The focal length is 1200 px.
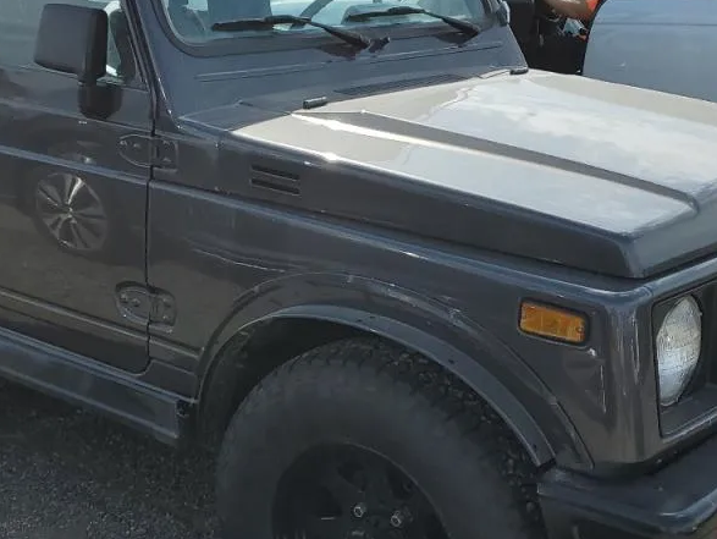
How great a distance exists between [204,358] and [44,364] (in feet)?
2.16

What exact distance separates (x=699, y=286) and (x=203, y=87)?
126cm

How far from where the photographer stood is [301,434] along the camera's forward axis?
8.44 feet

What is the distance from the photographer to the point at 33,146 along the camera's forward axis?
121 inches

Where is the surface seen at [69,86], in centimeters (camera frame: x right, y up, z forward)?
(-73, 46, 299)

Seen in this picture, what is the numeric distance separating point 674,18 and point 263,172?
361 cm

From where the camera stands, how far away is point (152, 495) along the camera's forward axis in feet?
12.3

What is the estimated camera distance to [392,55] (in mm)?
3367

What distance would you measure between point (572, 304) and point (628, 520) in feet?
1.31

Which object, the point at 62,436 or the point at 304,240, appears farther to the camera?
the point at 62,436

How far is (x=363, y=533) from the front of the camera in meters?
2.62

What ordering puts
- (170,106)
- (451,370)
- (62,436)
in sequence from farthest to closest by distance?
(62,436), (170,106), (451,370)

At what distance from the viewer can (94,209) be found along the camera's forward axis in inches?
117

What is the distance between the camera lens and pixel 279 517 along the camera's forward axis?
8.89 ft

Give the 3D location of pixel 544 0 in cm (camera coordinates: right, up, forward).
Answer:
(93, 135, 604)

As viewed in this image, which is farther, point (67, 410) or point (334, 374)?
point (67, 410)

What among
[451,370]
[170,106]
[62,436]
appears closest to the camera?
[451,370]

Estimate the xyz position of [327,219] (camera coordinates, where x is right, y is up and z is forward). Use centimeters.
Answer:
(-7, 11, 256)

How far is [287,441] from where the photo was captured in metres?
2.60

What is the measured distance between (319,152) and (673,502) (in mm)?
1028

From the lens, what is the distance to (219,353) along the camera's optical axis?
2.80 metres

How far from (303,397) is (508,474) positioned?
0.47 m

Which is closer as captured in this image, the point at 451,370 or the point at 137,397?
the point at 451,370
